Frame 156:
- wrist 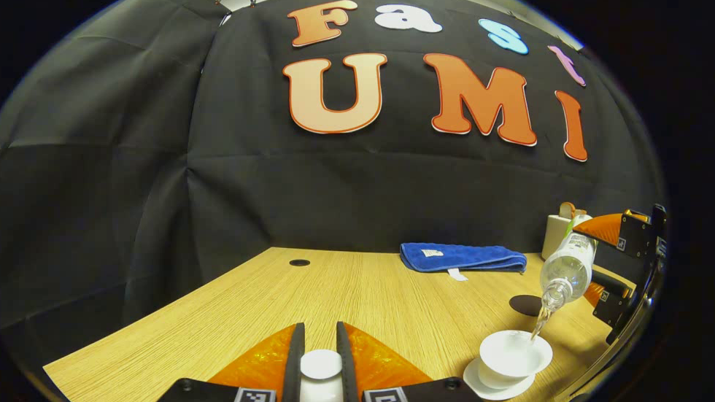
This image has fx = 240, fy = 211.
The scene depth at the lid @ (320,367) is 83 mm.
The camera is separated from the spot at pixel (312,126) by 631 mm.
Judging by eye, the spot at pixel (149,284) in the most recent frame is 399 mm from the camera.
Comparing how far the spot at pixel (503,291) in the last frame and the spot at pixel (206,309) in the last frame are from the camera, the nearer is the spot at pixel (206,309) in the last frame.
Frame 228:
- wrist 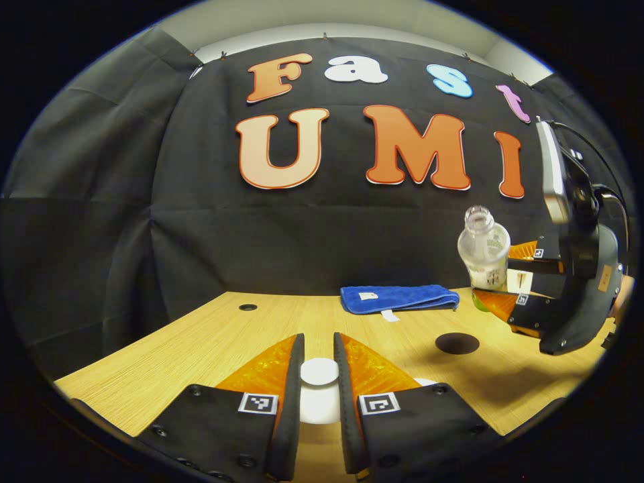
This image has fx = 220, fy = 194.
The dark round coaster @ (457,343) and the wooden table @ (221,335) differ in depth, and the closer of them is the dark round coaster.
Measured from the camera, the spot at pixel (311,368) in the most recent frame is 99 mm away.
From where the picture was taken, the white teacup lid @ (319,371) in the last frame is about 96 mm away.
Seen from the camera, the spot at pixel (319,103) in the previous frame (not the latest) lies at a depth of 622 mm.
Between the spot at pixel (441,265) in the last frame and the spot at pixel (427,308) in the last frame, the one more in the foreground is the spot at pixel (427,308) in the last frame.
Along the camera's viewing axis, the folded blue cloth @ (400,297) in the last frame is 575 mm out.
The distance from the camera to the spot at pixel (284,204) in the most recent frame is 633 mm.
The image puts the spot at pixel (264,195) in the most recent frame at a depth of 630 mm.
